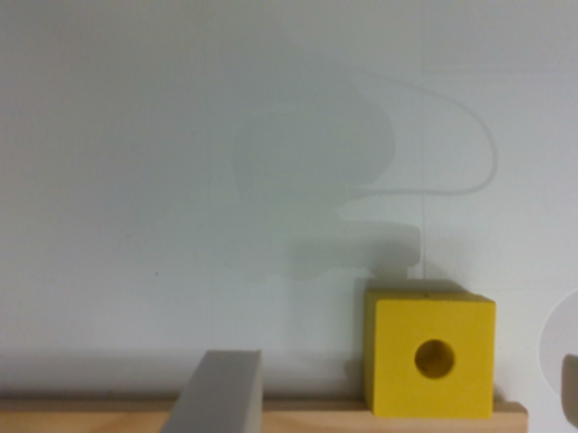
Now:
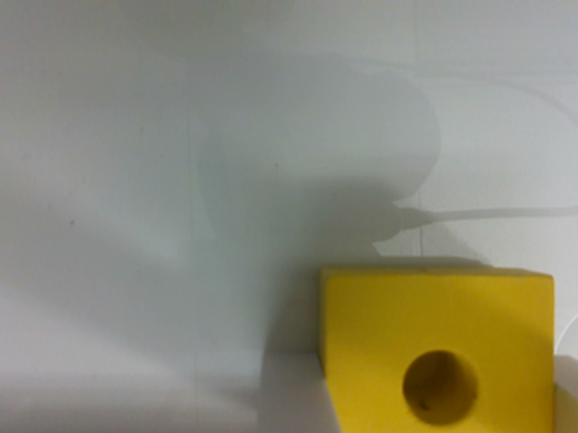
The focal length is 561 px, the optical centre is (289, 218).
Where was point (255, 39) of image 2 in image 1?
[333, 161]
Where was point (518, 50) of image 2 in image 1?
[484, 167]
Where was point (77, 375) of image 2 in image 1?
[231, 349]
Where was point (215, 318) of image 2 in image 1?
[308, 318]
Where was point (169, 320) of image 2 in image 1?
[282, 319]
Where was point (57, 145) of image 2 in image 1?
[221, 221]
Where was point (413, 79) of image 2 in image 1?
[423, 184]
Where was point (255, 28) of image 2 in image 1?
[333, 154]
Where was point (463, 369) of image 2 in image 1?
[447, 349]
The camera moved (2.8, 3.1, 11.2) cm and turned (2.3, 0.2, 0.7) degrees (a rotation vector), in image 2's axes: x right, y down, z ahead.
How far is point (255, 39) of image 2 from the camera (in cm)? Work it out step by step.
In image 1: (333, 161)
Lens distortion: small
With the camera's turn undone = (333, 161) rotated by (-2.3, -0.2, -0.7) degrees = (330, 183)
Parallax in y = 183 - 39 = 144 px
Pixels from centre = 183 - 218 = -35 px
Depth = (focal length * move down - pixels from centre * move ahead) / parallax = (561 * 3.1 - (-35) * 11.2) / 144 = (1739.1 - (-392)) / 144 = 2131.1 / 144 = 14.8 cm
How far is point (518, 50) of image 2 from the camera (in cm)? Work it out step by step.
In image 1: (484, 167)
Lens distortion: small
With the camera's turn undone = (484, 167) rotated by (-2.3, -0.2, -0.7) degrees = (481, 187)
Parallax in y = 187 - 50 = 137 px
Pixels from centre = 187 - 218 = -31 px
Depth = (focal length * move down - pixels from centre * move ahead) / parallax = (561 * 3.1 - (-31) * 11.2) / 137 = (1739.1 - (-347.2)) / 137 = 2086.3 / 137 = 15.2 cm
